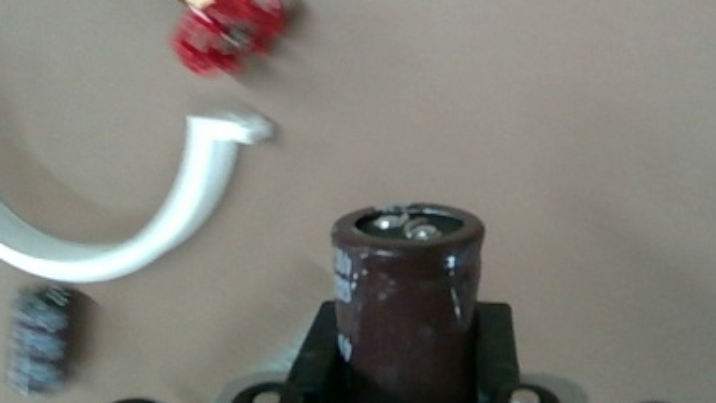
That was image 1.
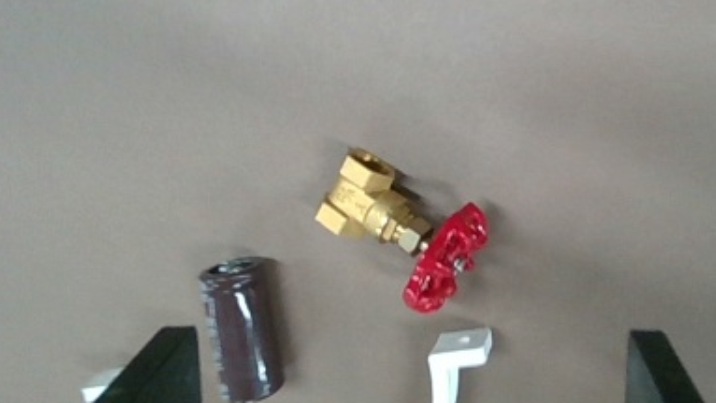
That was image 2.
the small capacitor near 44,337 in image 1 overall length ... 5.4 cm.
